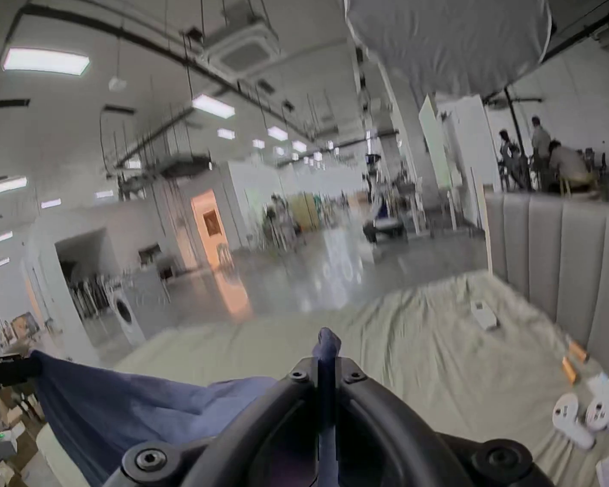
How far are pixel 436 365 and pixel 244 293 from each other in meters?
3.31

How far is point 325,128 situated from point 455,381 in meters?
8.10

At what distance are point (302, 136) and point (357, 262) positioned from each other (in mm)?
5433

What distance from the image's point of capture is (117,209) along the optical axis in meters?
6.16

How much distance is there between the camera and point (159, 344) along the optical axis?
119.3 centimetres

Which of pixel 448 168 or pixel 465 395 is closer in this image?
pixel 465 395

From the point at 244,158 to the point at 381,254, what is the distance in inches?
245.04

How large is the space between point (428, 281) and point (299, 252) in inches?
138.34

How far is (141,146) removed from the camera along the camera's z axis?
16.136 ft

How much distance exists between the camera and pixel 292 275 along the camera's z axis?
3.75 m

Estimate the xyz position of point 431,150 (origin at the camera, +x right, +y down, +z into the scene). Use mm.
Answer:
(2188, -1667, 3684)

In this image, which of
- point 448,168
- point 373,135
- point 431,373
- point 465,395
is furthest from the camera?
point 373,135

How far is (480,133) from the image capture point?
6.431 ft

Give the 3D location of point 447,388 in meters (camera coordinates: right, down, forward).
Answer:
(0.328, 0.337, 0.433)

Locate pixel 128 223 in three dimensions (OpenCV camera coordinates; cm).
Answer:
(-554.2, -68.7, 644.5)

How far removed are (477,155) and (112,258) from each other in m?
8.49

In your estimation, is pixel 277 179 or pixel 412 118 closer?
pixel 412 118

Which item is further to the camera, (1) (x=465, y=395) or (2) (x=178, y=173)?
(2) (x=178, y=173)

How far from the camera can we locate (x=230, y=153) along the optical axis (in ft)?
25.15

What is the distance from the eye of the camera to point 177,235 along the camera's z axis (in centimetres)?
729.8

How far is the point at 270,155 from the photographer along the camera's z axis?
764.4 cm

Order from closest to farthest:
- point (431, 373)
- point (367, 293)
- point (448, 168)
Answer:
point (431, 373) < point (367, 293) < point (448, 168)

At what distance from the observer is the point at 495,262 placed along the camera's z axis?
0.80 metres
